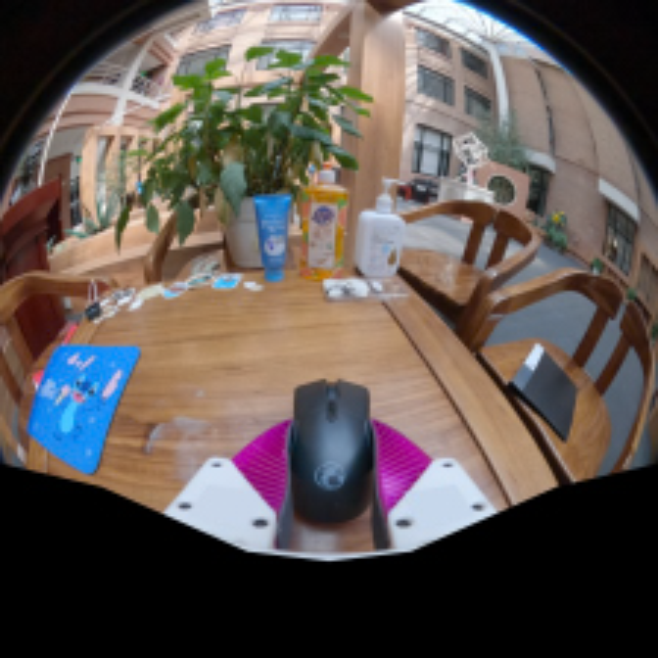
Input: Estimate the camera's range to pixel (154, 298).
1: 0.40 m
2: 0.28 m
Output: 1
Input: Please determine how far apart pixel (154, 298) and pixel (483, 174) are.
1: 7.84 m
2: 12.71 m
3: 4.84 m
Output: 1
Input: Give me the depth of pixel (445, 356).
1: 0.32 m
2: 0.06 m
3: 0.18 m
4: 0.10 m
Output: 1
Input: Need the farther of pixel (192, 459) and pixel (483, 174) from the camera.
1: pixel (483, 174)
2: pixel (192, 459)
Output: 1
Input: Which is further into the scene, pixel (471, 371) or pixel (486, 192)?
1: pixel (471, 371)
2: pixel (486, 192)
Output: 2
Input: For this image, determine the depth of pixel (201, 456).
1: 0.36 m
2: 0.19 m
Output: 2
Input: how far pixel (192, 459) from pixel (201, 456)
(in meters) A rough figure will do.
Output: 0.01 m
